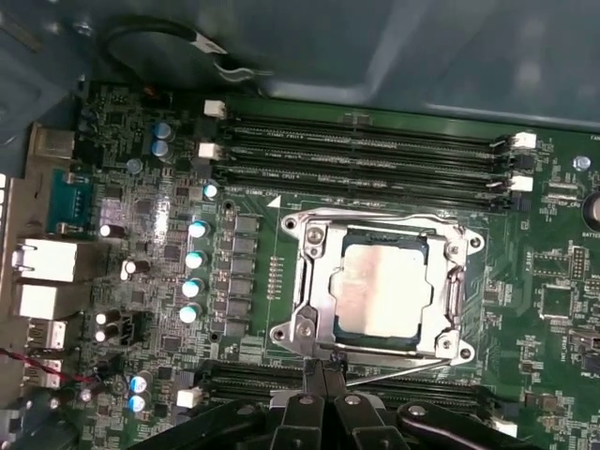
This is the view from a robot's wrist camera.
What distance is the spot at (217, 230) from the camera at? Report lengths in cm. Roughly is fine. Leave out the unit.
19
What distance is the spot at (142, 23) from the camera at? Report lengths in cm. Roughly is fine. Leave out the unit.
13
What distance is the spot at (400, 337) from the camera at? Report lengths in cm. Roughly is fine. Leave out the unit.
18
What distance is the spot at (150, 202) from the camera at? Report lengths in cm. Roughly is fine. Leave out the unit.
19
